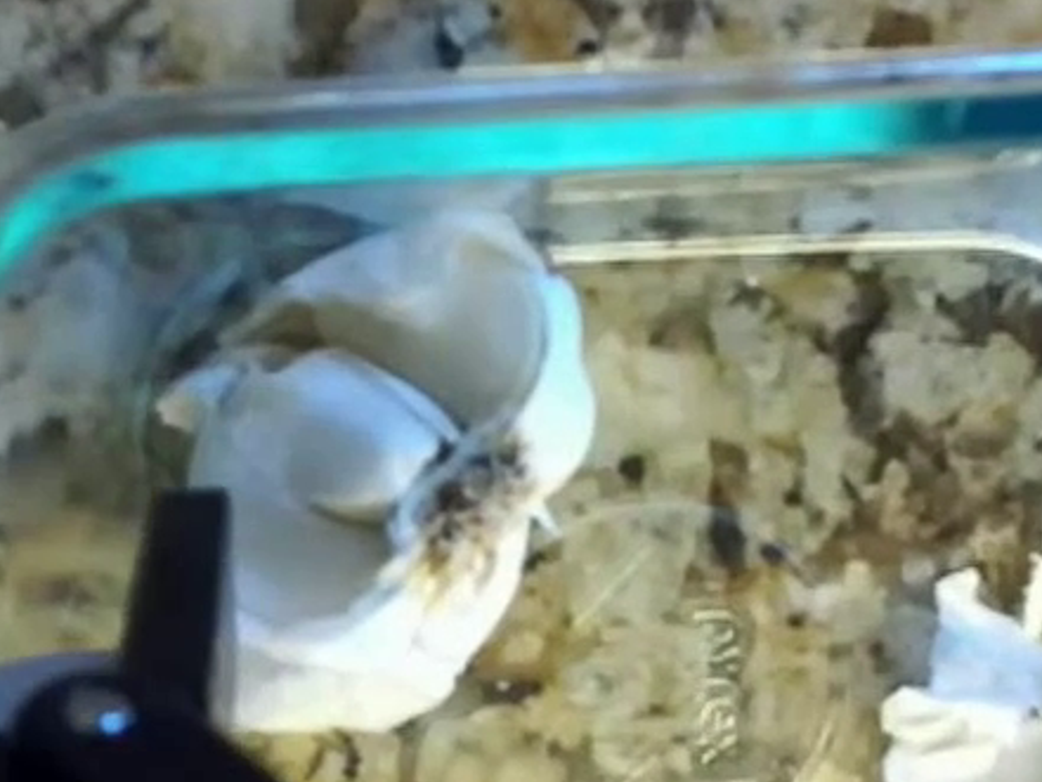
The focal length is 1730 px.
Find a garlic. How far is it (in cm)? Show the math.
Location: (383, 409)
Edge pixels: (343, 249), (447, 695)
Size in the image = √((447 - 343)² + (695 - 249)²) = 458 px
True size ≈ 5.1 cm
Depth = focal length · true size / size in the image = 1730 · 5.1 / 458 = 19.3 cm
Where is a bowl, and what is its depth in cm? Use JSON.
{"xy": [991, 284], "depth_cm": 21.8}
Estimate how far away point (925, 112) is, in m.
0.18
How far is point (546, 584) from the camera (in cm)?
22.7
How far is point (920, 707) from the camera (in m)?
0.23
